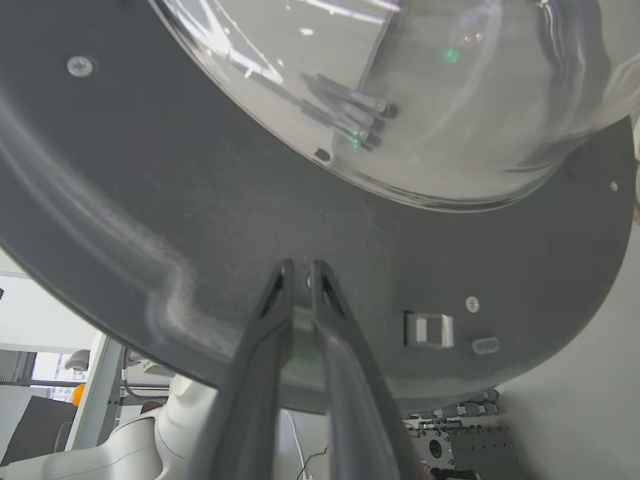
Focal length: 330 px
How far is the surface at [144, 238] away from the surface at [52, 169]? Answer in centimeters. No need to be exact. 4
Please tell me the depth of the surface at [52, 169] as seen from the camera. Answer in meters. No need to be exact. 0.09
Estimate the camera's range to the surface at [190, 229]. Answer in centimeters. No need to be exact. 10
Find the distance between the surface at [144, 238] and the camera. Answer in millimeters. 98
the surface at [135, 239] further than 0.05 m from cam yes
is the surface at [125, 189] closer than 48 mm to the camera no
